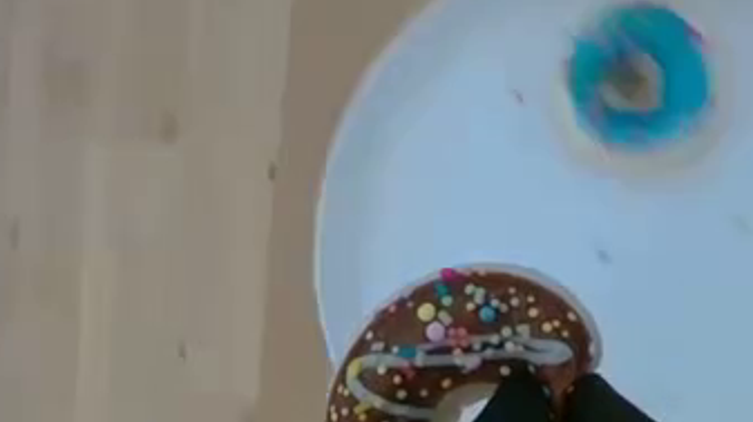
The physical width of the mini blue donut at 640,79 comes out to 0.041 m.
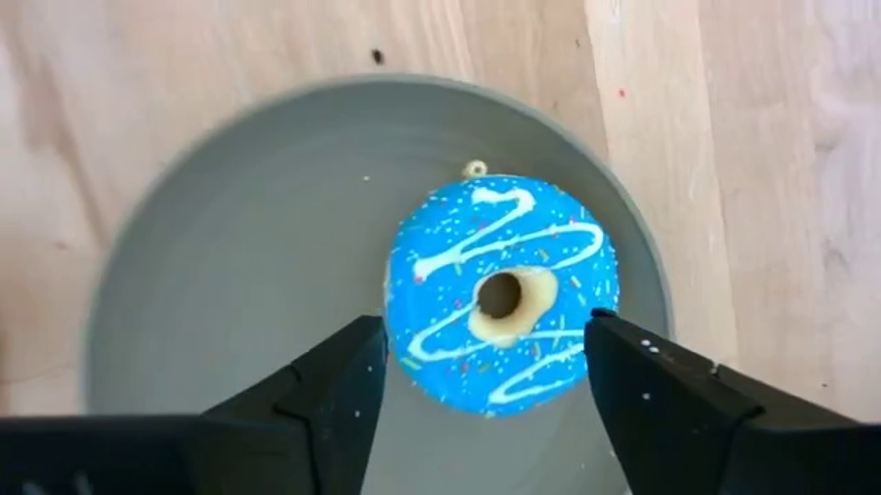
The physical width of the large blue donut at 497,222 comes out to 0.078 m.
